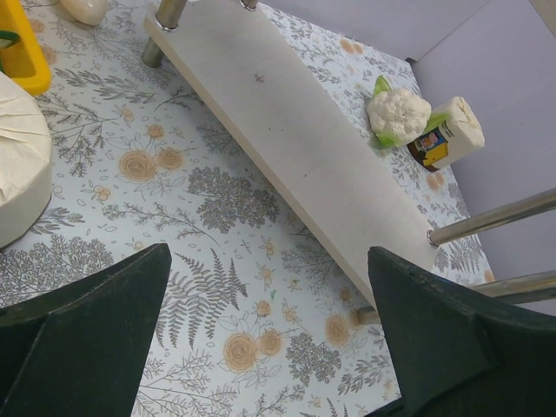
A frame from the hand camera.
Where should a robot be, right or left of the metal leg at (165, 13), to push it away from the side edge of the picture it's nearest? Left
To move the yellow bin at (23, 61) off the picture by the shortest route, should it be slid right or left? Left
